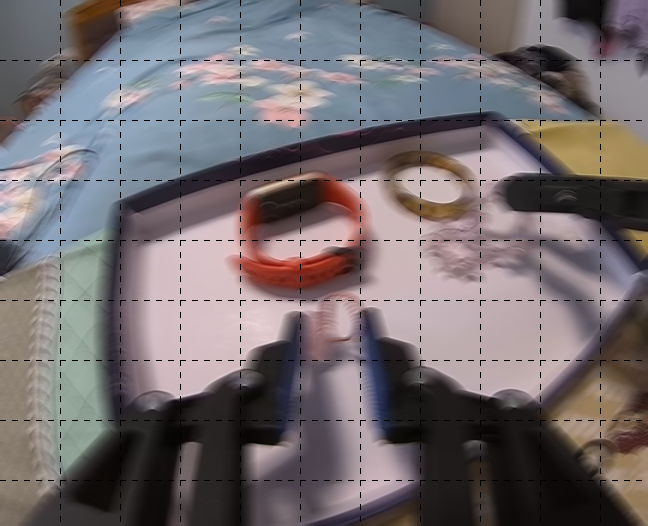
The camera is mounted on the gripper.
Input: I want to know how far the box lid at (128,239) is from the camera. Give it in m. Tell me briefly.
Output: Maybe 0.159 metres.
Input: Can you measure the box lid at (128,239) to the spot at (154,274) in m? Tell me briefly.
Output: roughly 0.028 metres
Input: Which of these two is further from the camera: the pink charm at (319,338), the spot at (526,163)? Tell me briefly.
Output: The spot at (526,163) is the more distant one.
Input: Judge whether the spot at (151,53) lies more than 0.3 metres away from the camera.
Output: yes
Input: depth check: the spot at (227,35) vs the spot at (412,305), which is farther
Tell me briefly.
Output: Probably the spot at (227,35).
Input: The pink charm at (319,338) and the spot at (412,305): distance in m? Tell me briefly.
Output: About 0.049 metres apart.
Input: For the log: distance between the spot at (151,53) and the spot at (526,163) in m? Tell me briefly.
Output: Approximately 0.986 metres.
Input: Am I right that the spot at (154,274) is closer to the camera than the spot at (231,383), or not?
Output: no
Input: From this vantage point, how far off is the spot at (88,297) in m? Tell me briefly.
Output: Roughly 0.152 metres.
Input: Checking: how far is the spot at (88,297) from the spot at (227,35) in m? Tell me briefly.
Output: Estimated: 1.001 metres.
